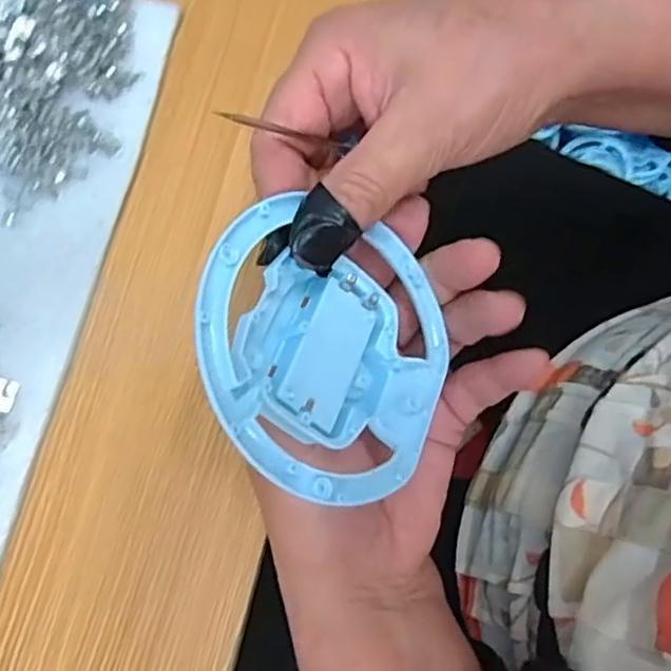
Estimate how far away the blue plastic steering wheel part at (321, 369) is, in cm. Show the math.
Endpoints: (302, 192), (302, 499)
Real size ≈ 10.6 cm
Size in the image = 499 − 192 = 307 px
Focal length ≈ 690 px
Depth = focal length × real size ÷ size in the image = 690 × 10.6 ÷ 307 = 23.8 cm
